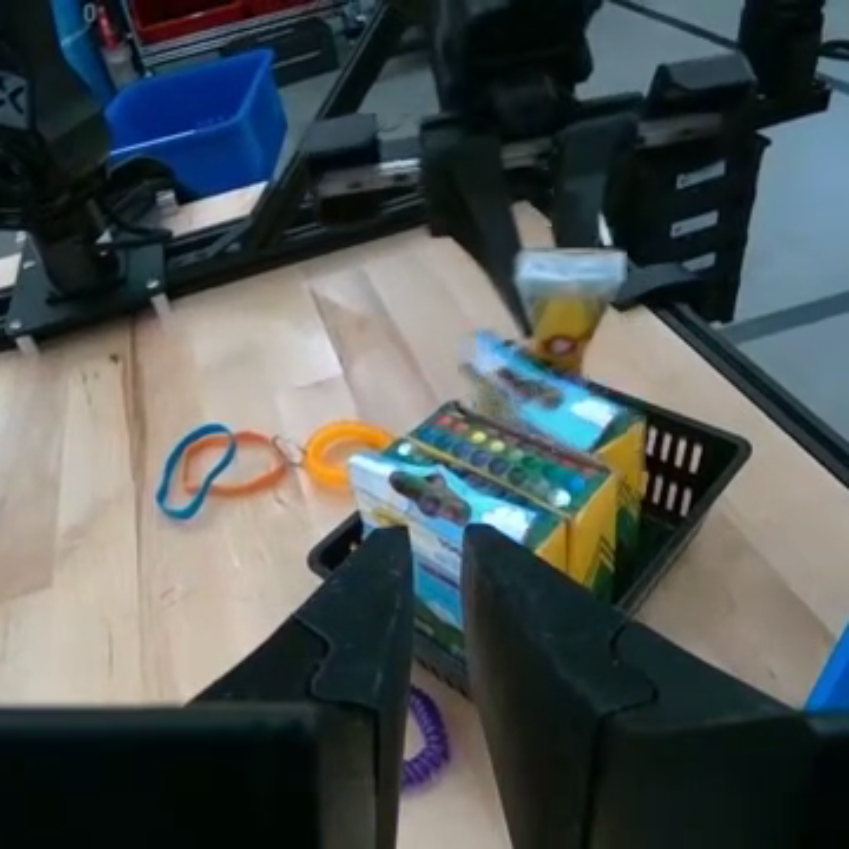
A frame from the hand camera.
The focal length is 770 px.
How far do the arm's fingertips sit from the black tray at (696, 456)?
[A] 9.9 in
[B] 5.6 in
[A]

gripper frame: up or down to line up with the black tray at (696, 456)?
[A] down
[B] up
[A]

